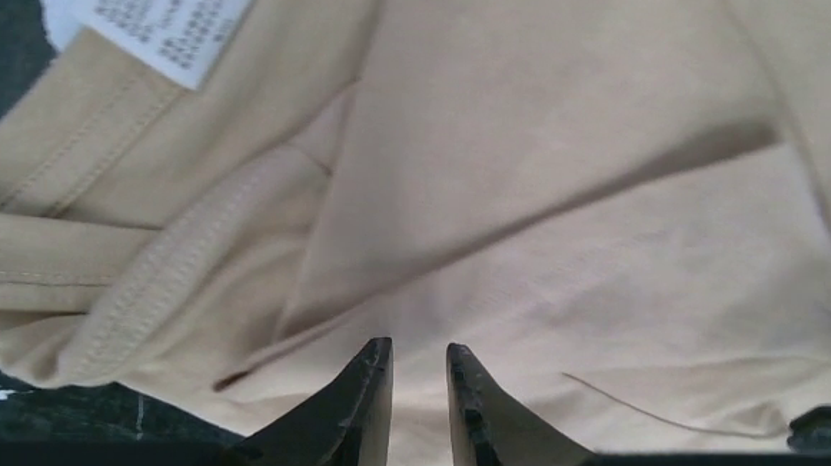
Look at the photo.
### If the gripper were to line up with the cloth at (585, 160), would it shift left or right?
right

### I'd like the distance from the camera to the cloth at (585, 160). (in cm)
15.4

